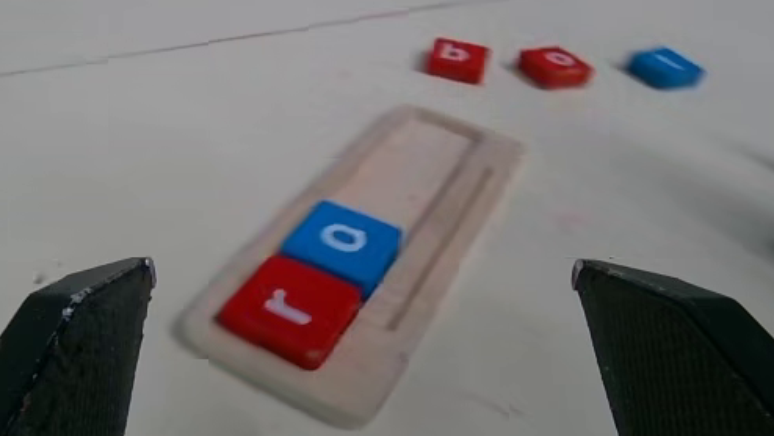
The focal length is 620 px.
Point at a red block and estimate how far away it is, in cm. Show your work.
Pixel: (293, 311)
Endpoints: (245, 285), (340, 333)
Span in the image = √((340 − 245)² + (333 − 285)²) = 106 px
True span ≈ 3.1 cm
Depth = focal length × true span ÷ span in the image = 620 × 3.1 ÷ 106 = 18.1 cm
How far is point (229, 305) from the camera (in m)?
0.174
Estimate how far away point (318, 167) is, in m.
0.246
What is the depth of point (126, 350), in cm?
9.0
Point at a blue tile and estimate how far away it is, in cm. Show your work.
Pixel: (351, 245)
Endpoints: (303, 222), (388, 266)
Span in the image = √((388 − 303)² + (266 − 222)²) = 96 px
True span ≈ 3.2 cm
Depth = focal length × true span ÷ span in the image = 620 × 3.2 ÷ 96 = 20.7 cm
